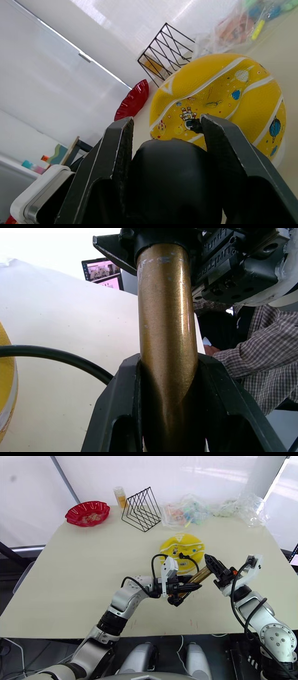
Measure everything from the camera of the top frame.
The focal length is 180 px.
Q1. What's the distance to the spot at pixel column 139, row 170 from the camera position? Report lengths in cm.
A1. The camera is separated from the spot at pixel column 139, row 170 by 7.4 centimetres.

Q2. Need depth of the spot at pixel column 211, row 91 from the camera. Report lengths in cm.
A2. The depth at the spot at pixel column 211, row 91 is 21.9 centimetres.

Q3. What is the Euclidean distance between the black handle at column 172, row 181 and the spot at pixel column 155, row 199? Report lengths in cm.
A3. The Euclidean distance from the black handle at column 172, row 181 to the spot at pixel column 155, row 199 measures 0.9 centimetres.

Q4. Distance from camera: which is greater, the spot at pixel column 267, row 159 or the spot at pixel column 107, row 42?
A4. From the camera's viewpoint, the farther of the spot at pixel column 267, row 159 and the spot at pixel column 107, row 42 is the spot at pixel column 107, row 42.

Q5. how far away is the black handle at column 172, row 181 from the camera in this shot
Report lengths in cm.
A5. The range from the camera to the black handle at column 172, row 181 is 6.7 centimetres.

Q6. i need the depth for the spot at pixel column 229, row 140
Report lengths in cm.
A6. The spot at pixel column 229, row 140 lies at roughly 6.8 centimetres from the camera.

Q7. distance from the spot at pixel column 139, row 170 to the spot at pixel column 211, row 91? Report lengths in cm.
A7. Between the spot at pixel column 139, row 170 and the spot at pixel column 211, row 91, the distance is 17.2 centimetres.

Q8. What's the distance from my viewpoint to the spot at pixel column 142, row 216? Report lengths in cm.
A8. The camera sees the spot at pixel column 142, row 216 at a depth of 6.3 centimetres.

